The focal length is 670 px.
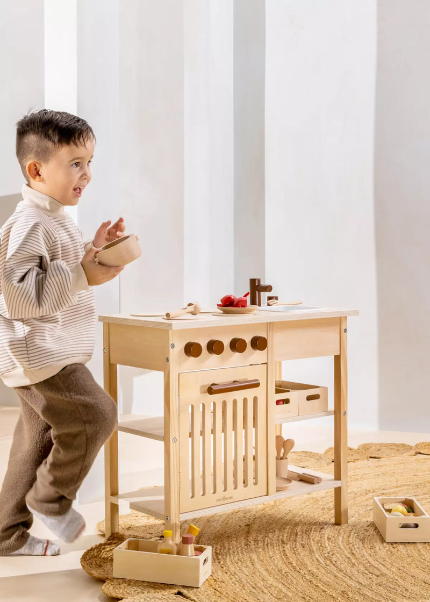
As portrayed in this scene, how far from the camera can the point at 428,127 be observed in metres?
3.40

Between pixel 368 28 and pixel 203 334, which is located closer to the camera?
pixel 203 334

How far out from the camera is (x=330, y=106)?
3.48 metres

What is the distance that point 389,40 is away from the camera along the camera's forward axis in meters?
3.41

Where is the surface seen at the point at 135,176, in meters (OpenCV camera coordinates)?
(-0.36, -0.56, 3.04)

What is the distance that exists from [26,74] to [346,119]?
1777 millimetres

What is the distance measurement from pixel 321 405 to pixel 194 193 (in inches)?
55.5

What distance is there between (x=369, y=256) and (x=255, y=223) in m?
0.62

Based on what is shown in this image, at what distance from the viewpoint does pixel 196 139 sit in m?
3.26

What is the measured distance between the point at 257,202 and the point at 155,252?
0.73 metres

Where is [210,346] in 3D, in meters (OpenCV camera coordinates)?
(-0.01, 0.13, 1.88)

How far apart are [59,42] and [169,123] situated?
91cm

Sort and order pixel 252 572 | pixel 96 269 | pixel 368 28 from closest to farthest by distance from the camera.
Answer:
pixel 96 269 → pixel 252 572 → pixel 368 28

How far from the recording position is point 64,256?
1718mm

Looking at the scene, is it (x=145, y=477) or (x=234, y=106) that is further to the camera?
(x=234, y=106)

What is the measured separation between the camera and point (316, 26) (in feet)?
11.3

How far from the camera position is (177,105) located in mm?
3098

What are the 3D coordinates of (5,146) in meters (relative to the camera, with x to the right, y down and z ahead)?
(-0.74, -0.55, 2.38)

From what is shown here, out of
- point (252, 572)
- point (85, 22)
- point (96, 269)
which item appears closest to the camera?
point (96, 269)

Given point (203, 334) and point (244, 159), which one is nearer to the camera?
point (203, 334)

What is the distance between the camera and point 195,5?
3.22m

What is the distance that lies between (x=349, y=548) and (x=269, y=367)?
23.2 inches

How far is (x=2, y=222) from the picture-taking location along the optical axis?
2.41 metres
